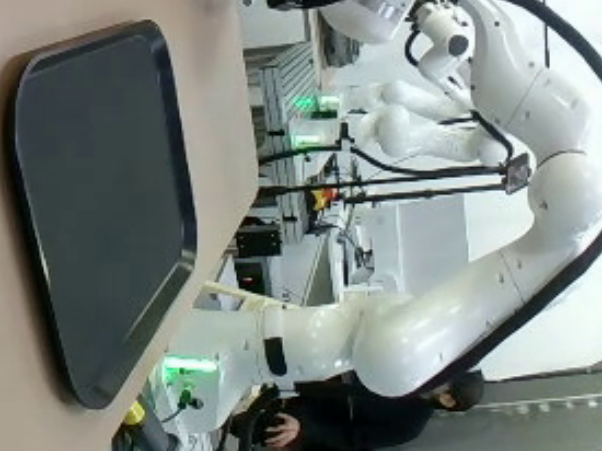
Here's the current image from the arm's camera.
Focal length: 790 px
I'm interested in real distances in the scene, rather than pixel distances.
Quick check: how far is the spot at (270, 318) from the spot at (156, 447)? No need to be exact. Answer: Approx. 24 cm
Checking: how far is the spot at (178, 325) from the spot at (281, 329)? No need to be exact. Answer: Approx. 34 cm
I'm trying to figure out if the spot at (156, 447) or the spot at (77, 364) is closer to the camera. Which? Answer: The spot at (77, 364)
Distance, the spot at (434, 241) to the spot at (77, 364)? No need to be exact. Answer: Approx. 233 cm
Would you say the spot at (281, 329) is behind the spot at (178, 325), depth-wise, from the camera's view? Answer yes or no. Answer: Yes
